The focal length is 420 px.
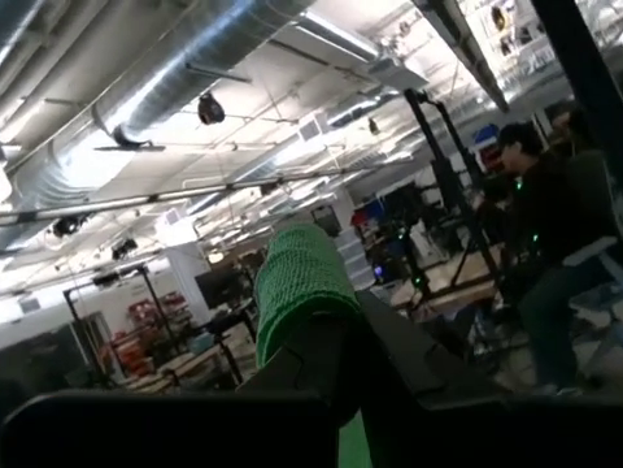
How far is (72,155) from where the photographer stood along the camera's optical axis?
3271mm

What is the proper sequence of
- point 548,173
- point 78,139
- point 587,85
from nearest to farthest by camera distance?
point 587,85 < point 548,173 < point 78,139

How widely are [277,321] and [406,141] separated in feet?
17.752

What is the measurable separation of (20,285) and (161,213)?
1699 millimetres

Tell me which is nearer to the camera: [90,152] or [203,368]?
[90,152]

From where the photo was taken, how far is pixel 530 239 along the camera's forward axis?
2.163 meters

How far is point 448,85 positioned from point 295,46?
2224 millimetres

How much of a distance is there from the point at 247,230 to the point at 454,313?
3566 mm

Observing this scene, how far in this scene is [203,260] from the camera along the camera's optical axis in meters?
5.035

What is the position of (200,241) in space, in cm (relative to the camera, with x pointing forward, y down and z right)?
(513.6, 8.7, -135.5)

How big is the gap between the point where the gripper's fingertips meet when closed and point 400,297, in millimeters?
2429

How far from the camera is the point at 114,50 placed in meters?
2.822

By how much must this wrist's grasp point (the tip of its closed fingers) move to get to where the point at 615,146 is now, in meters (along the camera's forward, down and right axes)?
(0.407, -0.128, 0.366)

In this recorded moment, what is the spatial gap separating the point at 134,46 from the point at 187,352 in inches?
107.01

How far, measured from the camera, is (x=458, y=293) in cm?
213.3

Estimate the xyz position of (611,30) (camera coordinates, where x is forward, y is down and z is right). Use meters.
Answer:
(4.481, -2.175, 3.217)

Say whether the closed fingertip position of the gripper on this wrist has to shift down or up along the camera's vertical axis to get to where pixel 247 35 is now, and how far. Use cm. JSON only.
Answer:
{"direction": "up", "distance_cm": 126.8}

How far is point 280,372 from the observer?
0.064 metres

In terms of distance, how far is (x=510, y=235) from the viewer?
7.370 ft

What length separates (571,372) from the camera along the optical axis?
86.98 inches

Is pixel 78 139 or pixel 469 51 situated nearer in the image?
pixel 78 139

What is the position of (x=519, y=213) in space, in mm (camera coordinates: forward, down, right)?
(2176, -104, 1080)

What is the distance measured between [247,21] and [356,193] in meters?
3.029

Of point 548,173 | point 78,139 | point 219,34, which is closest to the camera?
point 548,173

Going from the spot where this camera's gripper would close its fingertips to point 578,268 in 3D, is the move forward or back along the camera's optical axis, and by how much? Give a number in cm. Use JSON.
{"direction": "forward", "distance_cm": 198.5}

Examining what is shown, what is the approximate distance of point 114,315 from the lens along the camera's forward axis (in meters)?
4.608

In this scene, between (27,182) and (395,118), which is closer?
(27,182)
